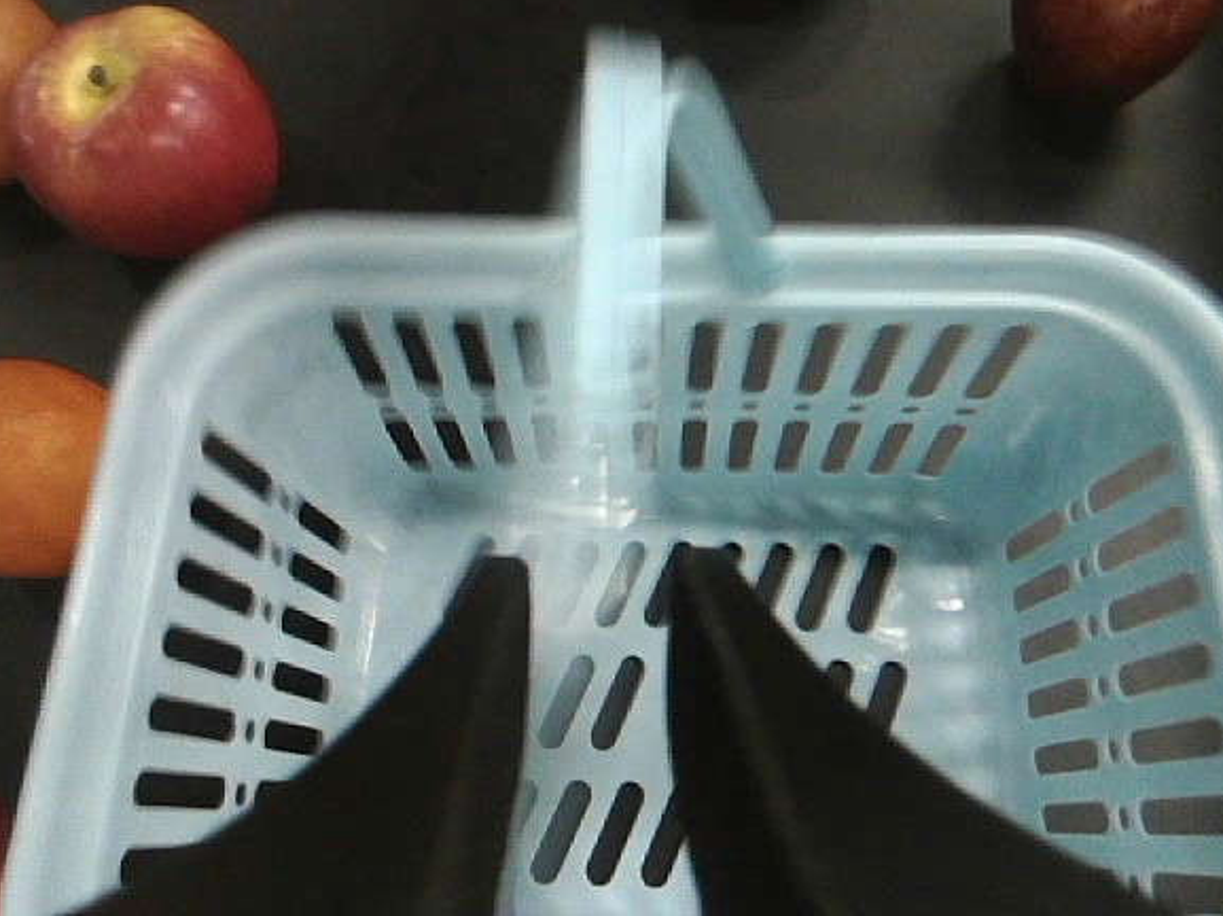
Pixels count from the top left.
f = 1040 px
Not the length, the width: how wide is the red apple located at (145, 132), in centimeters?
roughly 9.2 centimeters
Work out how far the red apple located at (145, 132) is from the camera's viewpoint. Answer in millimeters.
Estimated at 383 millimeters.
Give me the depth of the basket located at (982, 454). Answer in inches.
Looks like 13.1 inches.
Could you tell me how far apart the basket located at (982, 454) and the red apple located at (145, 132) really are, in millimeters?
About 313 millimeters apart.
